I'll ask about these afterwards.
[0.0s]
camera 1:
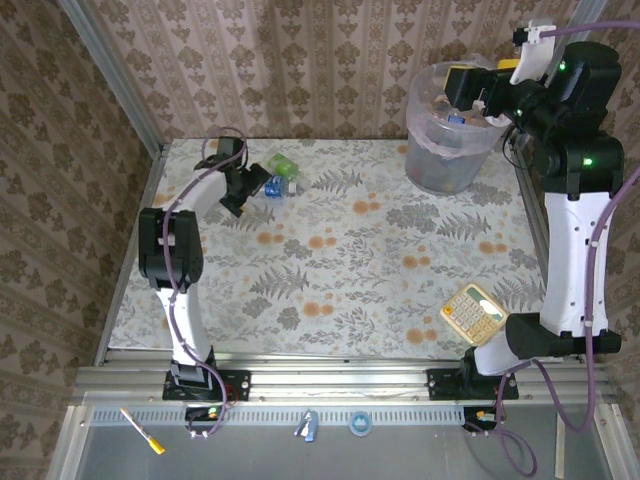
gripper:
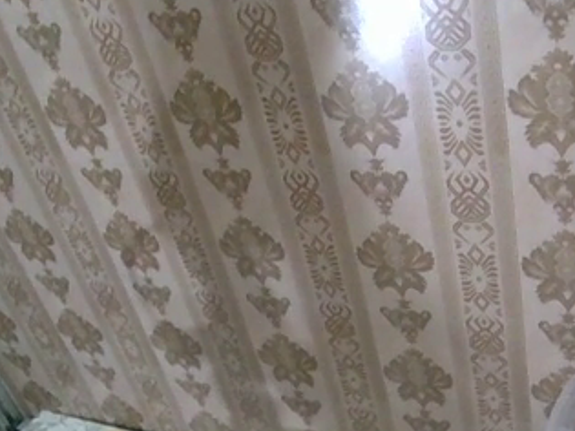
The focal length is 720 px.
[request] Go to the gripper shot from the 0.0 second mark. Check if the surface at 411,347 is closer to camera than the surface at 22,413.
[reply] Yep
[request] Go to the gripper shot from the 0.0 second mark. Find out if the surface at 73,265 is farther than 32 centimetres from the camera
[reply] Yep
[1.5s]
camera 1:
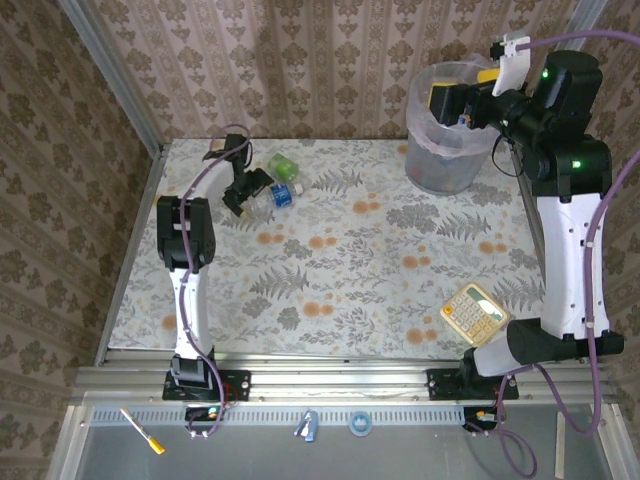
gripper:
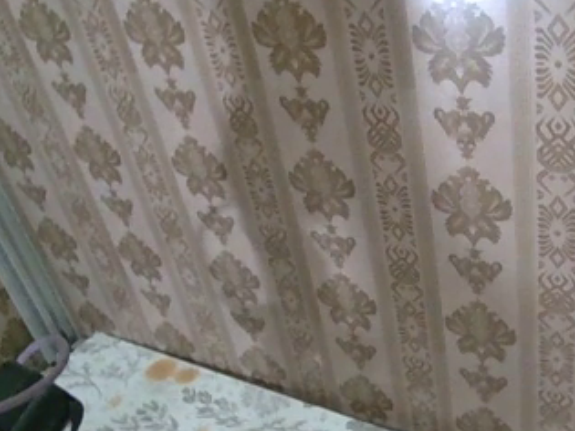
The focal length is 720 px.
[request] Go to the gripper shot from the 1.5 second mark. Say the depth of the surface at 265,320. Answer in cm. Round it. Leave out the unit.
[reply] 80
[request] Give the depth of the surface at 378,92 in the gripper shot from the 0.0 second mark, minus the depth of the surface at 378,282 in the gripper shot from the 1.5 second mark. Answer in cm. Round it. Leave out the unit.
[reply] -15
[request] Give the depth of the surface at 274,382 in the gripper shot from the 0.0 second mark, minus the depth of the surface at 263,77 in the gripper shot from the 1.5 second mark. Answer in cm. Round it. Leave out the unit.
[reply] 14
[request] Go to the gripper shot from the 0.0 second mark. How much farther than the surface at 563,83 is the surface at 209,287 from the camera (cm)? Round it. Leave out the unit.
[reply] 27
